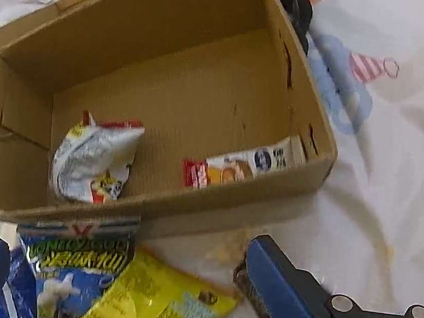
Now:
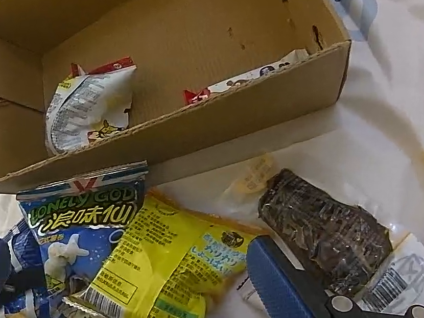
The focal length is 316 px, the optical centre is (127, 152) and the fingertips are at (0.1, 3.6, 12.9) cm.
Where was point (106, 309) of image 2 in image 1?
out of view
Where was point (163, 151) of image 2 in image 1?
[156, 210]
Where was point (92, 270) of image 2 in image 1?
[81, 308]
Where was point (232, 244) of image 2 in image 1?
[206, 303]
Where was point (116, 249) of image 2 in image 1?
[107, 294]
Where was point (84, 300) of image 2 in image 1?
out of view
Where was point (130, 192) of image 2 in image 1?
[122, 243]
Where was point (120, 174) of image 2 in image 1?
[115, 224]
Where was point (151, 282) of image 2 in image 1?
out of view
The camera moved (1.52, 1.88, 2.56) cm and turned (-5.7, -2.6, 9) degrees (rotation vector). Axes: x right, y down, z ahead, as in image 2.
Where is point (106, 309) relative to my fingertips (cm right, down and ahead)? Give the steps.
Same point in image 1: out of view, so can't triangulate
Depth by eye ≈ 16.3 cm
Right of the camera ≈ -1.2 cm
Down from the camera ≈ 8.9 cm
From the fingertips = (right, down, depth) − fingertips = (-1.2, 8.9, 16.3) − (0.1, 3.6, 12.9) = (-1.3, 5.3, 3.4) cm
If I closed now, would that point be between the fingertips? no
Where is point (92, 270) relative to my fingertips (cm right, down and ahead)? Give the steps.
Same point in image 1: (81, 308)
Lens distortion: large, but it mostly cancels out here
Without the rotation = (81, 308) rotated by (5.7, 2.6, -9) degrees = (119, 274)
Parallax in x = 119 − 92 = 27 px
Pixels from centre = 119 − 127 = -8 px
Depth = (focal length × move right − pixels from centre × move ahead) / parallax = (316 × 1.52 − (-8) × 2.56) / 27 = (480.32 − (-20.48)) / 27 = 500.8 / 27 = 18.5 cm
Right of the camera ≈ -2.2 cm
Down from the camera ≈ 7.3 cm
From the fingertips = (right, down, depth) − fingertips = (-2.2, 7.3, 18.5) − (0.1, 3.6, 12.9) = (-2.3, 3.7, 5.6) cm
If I closed now, would that point be between the fingertips? no
